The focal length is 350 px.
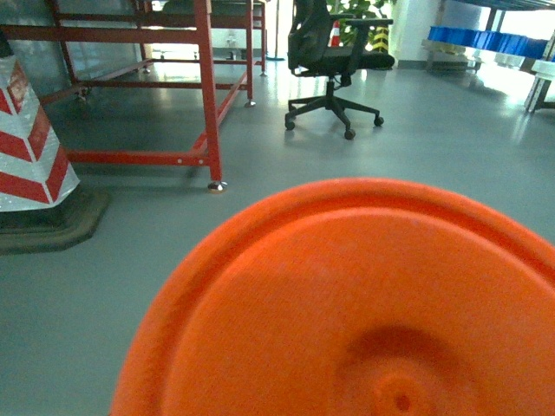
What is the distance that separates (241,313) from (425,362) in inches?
1.90

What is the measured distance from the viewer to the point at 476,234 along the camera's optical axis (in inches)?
3.81

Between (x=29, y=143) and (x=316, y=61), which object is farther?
(x=316, y=61)

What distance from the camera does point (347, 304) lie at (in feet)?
0.30

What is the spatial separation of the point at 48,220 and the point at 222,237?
1218mm

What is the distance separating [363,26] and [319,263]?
1982 mm

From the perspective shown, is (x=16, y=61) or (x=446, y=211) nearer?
(x=446, y=211)

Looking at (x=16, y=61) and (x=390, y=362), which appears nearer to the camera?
(x=390, y=362)

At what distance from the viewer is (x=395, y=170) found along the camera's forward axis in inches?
64.19

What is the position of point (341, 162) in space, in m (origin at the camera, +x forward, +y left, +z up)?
(1.701, -0.277, 0.264)

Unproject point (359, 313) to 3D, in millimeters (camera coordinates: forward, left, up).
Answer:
(91, -20, -25)

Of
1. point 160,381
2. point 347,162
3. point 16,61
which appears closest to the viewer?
point 160,381

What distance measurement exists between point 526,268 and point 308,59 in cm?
198.6

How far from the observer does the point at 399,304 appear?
0.300ft

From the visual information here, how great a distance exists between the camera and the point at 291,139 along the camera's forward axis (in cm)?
196.7

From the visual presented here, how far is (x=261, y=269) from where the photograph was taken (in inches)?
3.76

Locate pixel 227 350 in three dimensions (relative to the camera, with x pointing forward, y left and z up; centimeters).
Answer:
(9.0, 1.4, -3.4)

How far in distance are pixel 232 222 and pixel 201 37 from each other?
3.851 feet

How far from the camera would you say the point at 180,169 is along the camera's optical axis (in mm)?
1586

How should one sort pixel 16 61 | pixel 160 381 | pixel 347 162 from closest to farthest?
pixel 160 381
pixel 16 61
pixel 347 162

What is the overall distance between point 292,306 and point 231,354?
2.0 cm

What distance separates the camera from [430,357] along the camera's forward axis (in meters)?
0.09

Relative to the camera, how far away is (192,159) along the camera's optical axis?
4.418 ft
